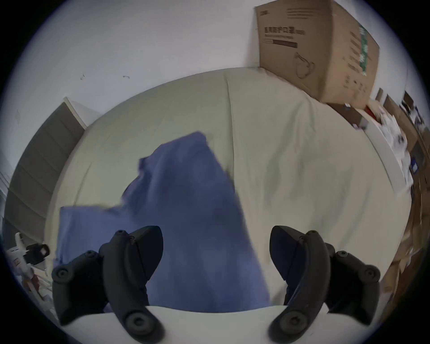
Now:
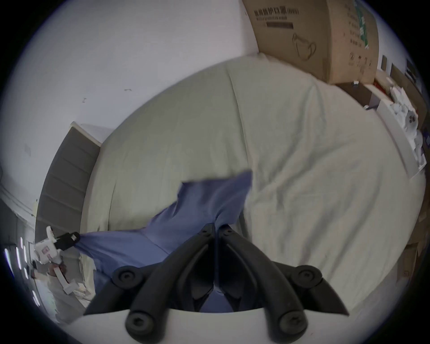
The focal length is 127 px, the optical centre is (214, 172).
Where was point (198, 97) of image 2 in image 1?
[192, 94]
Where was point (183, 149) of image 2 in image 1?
[167, 138]
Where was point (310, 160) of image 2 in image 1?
[299, 163]
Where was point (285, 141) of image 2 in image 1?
[275, 143]
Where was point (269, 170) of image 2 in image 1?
[256, 167]
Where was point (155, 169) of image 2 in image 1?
[133, 155]
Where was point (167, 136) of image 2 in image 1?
[153, 124]
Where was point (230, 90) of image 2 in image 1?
[225, 92]
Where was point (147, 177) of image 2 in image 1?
[122, 163]
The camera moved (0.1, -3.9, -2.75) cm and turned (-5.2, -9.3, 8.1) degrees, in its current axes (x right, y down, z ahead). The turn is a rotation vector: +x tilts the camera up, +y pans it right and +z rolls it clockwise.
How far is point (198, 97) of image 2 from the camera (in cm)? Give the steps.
Match in image 1: (192, 94)
Lens distortion: too large to triangulate
Estimated depth ~ 47.0 cm
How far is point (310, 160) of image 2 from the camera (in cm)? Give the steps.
Match in image 1: (299, 163)
Lens distortion: too large to triangulate
Estimated depth ~ 21.5 cm
